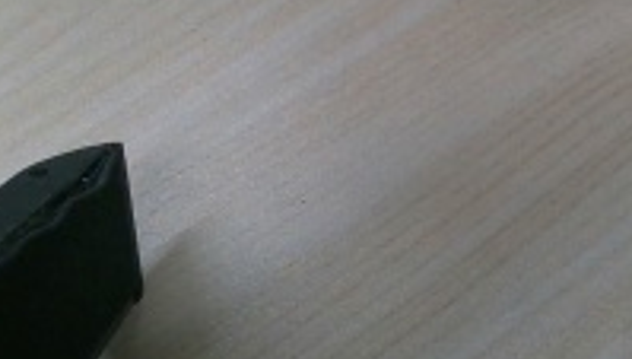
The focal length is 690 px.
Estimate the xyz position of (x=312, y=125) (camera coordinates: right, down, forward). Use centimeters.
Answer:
(0.0, -0.9, 11.1)

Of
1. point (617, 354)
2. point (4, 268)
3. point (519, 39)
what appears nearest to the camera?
point (4, 268)

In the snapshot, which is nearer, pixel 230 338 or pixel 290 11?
pixel 230 338

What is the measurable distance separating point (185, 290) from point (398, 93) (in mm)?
45

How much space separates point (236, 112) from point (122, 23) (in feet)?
0.092

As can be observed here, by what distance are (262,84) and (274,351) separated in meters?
0.043

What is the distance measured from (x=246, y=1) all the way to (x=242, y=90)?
0.018 meters

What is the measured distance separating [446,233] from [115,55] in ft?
0.208

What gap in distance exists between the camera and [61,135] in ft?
0.377

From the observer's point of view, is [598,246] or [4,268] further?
[598,246]

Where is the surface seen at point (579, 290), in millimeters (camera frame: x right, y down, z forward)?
(38, 16, 96)

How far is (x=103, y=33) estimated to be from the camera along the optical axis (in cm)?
12.2

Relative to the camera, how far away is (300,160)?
0.356 feet

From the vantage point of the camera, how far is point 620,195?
0.328ft

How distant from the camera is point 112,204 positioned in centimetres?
8.4

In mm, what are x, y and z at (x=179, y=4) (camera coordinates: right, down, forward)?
(-24, -31, 123)

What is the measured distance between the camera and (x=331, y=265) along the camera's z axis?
10.1cm

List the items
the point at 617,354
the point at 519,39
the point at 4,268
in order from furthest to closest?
the point at 519,39, the point at 617,354, the point at 4,268

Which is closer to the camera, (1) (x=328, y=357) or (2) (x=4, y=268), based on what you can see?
(2) (x=4, y=268)

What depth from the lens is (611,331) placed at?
93mm

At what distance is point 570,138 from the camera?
0.343ft

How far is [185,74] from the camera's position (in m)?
0.117

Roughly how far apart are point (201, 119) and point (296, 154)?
0.017m
